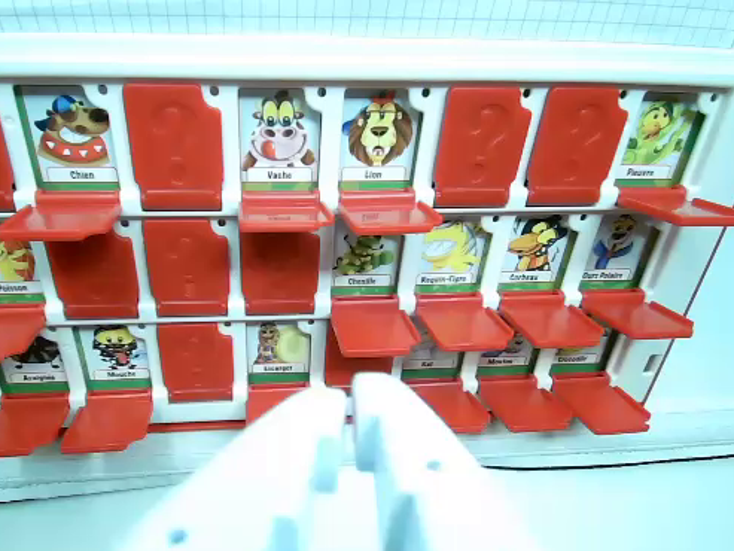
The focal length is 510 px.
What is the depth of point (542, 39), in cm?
15.4
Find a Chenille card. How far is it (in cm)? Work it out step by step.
Location: (364, 256)
Endpoints: (336, 261), (397, 264)
Apparent size = sqrt((397 - 336)^2 + (264 - 261)^2) = 61 px
Actual size ≈ 2.3 cm
Distance = focal length * actual size / apparent size = 510 * 2.3 / 61 = 19.2 cm
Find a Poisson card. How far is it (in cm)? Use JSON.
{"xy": [0, 261], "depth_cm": 18.0}
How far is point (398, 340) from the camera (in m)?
0.173
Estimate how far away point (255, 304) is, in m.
0.189
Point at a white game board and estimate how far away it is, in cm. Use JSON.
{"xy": [304, 63], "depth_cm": 14.8}
